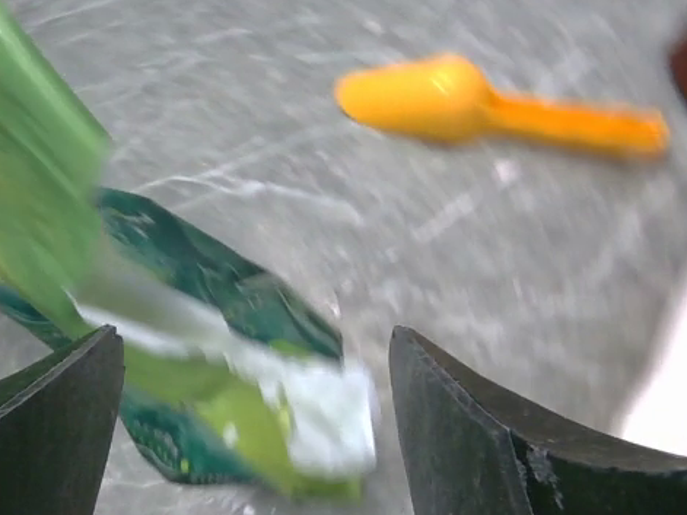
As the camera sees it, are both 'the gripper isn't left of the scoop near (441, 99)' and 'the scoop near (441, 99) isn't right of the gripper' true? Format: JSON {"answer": "no"}
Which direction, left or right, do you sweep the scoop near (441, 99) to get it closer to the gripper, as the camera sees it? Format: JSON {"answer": "left"}
